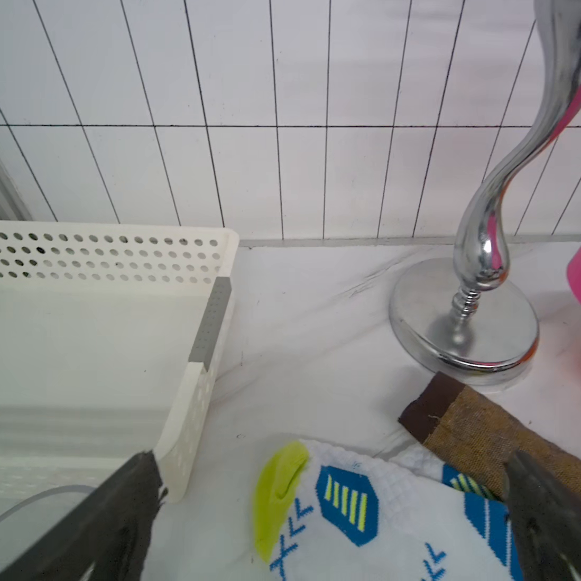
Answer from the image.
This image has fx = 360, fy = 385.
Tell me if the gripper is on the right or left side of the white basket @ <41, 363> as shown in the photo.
right
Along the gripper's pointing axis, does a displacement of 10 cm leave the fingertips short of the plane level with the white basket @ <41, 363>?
Yes
